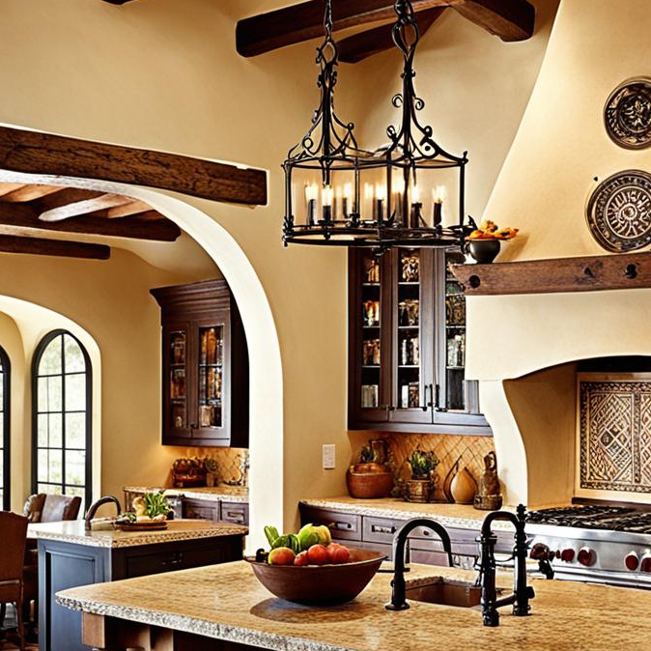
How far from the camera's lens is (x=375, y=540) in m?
7.46

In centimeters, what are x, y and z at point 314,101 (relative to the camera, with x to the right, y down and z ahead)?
(-8, -159, 808)

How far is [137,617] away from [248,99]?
4.08 metres

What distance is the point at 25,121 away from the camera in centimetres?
618

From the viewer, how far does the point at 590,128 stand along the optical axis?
21.3ft

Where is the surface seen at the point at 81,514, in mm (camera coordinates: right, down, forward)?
(-2340, 1812, 11153)

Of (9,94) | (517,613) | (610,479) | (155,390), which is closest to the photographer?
(517,613)

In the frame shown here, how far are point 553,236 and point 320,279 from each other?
2.08 metres

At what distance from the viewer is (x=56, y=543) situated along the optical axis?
6.86m

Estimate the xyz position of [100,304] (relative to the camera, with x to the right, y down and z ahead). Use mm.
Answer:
(-2145, -201, 11025)

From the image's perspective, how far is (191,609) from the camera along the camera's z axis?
4.28 metres

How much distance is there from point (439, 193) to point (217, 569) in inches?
88.8

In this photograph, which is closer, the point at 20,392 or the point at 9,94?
the point at 9,94

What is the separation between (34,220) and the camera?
9.36m

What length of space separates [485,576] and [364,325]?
445 centimetres

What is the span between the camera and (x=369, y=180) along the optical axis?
25.7ft

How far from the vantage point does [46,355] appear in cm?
1191

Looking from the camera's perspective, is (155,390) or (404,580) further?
(155,390)

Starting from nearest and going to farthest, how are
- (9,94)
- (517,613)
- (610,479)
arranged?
(517,613) → (9,94) → (610,479)

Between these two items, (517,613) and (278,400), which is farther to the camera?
(278,400)

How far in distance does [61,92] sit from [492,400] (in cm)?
308

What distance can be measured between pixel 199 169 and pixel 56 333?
5038 mm

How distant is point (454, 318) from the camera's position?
25.3 feet
